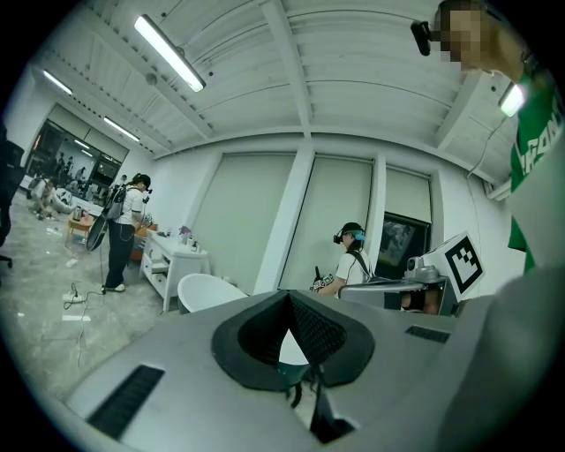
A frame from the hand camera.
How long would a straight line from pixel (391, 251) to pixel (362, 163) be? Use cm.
118 cm

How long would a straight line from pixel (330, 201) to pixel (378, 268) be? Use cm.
96 cm

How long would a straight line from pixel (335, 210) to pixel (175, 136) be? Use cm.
396 cm

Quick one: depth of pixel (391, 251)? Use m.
1.27 m

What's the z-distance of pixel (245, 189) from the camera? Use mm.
1952 mm

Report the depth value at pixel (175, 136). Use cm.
237 cm

